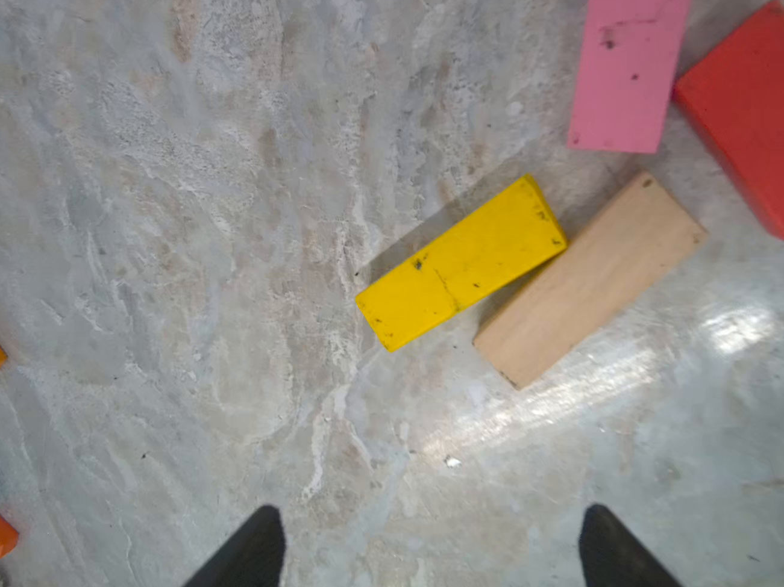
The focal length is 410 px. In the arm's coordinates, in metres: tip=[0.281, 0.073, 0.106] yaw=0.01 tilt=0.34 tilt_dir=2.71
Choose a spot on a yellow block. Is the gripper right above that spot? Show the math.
Yellow block: pixel (462, 264)
Going straight down, the gripper lands at: (502, 357)
Error right in the picture ≈ -0.019 m
Error up in the picture ≈ 0.038 m
Picture right, in the arm's axes = (cos(yaw), sin(yaw)) = (cos(0.01), sin(0.01)) = (1.000, 0.010)
Picture up, in the arm's axes = (-sin(yaw), cos(yaw)) = (-0.010, 1.000)
Move = error right * picture right + error up * picture up = -0.019 * (1.000, 0.010) + 0.038 * (-0.010, 1.000) = (-0.019, 0.038) m
Goal = tip + move = (0.281, 0.073) + (-0.019, 0.038) = (0.262, 0.111) m
Length of the move = sqrt((-0.019)^2 + 0.038^2) = 0.042 m
Lined up (within 0.02 m)? 0.042 >= 0.02, so no
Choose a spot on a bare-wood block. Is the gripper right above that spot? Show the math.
Bare-wood block: pixel (590, 279)
Going straight down, the gripper lands at: (502, 357)
Error right in the picture ≈ 0.031 m
Error up in the picture ≈ 0.036 m
Picture right, in the arm's axes = (cos(yaw), sin(yaw)) = (cos(0.01), sin(0.01)) = (1.000, 0.010)
Picture up, in the arm's axes = (-sin(yaw), cos(yaw)) = (-0.010, 1.000)
Move = error right * picture right + error up * picture up = 0.031 * (1.000, 0.010) + 0.036 * (-0.010, 1.000) = (0.031, 0.036) m
Goal = tip + move = (0.281, 0.073) + (0.031, 0.036) = (0.312, 0.109) m
Length of the move = sqrt(0.031^2 + 0.036^2) = 0.048 m
Lined up (within 0.02 m)? 0.048 >= 0.02, so no
